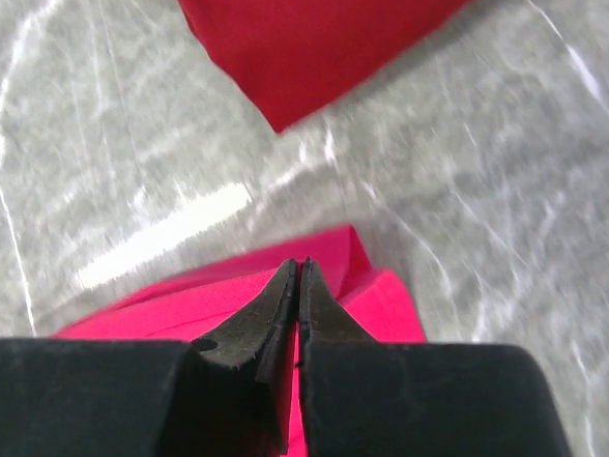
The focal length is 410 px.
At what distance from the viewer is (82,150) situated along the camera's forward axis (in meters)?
0.26

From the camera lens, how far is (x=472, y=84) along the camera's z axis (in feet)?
0.72

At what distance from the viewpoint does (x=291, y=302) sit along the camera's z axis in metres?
0.10

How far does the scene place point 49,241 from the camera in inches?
10.57

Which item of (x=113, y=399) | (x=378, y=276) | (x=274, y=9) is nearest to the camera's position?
(x=113, y=399)

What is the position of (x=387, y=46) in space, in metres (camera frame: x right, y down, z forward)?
(0.039, -0.085, 0.186)

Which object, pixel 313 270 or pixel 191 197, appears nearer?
pixel 313 270

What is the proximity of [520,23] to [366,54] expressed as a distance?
0.314ft

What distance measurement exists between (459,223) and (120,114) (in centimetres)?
21.4

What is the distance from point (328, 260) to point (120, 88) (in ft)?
0.54

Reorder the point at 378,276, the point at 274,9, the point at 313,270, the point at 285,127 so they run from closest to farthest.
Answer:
the point at 313,270 < the point at 274,9 < the point at 285,127 < the point at 378,276

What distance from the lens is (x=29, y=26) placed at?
0.25 metres

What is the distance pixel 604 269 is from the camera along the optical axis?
8.80 inches

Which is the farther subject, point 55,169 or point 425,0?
point 55,169

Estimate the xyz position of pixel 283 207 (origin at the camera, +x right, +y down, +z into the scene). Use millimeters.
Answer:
(-13, -12, 244)

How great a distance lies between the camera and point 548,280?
0.750 ft

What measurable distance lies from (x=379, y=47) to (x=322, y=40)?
0.089ft

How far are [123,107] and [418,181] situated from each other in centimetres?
18.4

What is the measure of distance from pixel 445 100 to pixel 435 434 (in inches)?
8.79

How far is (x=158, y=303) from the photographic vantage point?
0.811 feet

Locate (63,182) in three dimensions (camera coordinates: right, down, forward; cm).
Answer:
(-15.4, -2.9, 26.1)

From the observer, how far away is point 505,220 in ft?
0.75
